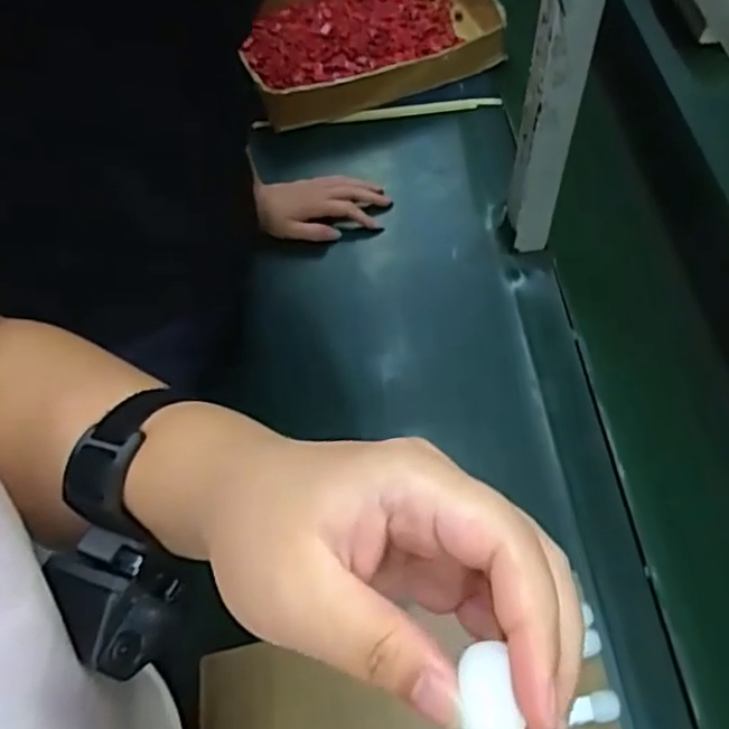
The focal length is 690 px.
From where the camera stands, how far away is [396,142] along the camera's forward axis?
0.905 metres

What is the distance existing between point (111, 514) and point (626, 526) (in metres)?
0.507

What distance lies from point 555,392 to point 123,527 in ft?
1.707

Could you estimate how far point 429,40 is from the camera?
0.913m

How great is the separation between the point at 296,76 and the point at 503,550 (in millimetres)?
869

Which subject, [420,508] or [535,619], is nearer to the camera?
[535,619]

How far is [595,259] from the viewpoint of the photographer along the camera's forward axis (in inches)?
38.21

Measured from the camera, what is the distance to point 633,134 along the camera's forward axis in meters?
0.799

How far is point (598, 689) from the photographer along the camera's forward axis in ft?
1.719

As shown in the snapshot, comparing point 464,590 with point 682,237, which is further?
point 682,237

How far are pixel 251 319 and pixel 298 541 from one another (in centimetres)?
61.2

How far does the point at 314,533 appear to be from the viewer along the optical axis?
0.699 ft

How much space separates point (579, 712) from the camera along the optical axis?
0.518 metres

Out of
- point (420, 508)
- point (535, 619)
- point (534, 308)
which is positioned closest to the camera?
point (535, 619)

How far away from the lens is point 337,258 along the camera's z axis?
81.8cm

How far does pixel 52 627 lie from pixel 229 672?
0.327 metres

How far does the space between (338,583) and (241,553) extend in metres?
0.035

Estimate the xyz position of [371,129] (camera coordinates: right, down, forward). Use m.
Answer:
(0.012, -0.320, 0.911)

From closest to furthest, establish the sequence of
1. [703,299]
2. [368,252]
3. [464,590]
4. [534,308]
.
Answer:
[464,590] → [534,308] → [368,252] → [703,299]

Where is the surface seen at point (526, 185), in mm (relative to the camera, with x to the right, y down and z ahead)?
(164, -180, 660)

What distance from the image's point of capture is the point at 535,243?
73.7 centimetres

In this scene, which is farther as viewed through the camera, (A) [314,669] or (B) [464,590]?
(A) [314,669]

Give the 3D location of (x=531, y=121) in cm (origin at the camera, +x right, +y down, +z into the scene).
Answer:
(15.5, -22.5, 60.0)
